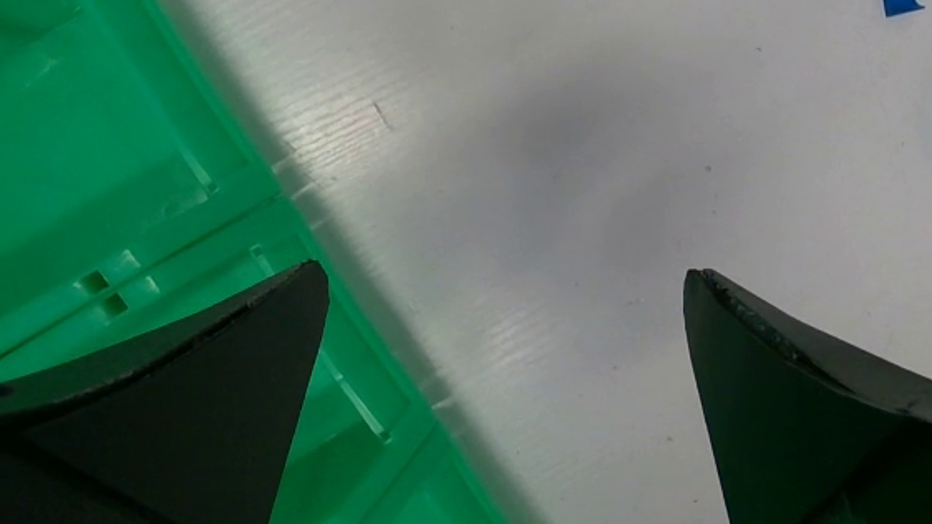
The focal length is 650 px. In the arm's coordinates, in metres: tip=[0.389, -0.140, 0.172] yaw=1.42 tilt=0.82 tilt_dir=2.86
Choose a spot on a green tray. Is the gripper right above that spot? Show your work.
Green tray: pixel (100, 131)
Where the gripper would land: (470, 215)
Gap right in the image ≈ -0.163 m
Gap up in the image ≈ 0.038 m
Image right, in the arm's axes = (cos(yaw), sin(yaw)) = (cos(1.42), sin(1.42)) = (0.150, 0.989)
Image up, in the arm's axes = (-sin(yaw), cos(yaw)) = (-0.989, 0.150)
Move = gap right · image right + gap up · image up = -0.163 · (0.150, 0.989) + 0.038 · (-0.989, 0.150) = (-0.062, -0.156) m
Goal = tip + move = (0.389, -0.140) + (-0.062, -0.156) = (0.327, -0.296) m
Length of the move = √((-0.062)² + (-0.156)²) = 0.168 m
Lined up (within 0.02 m)? 0.168 ≥ 0.02, so no
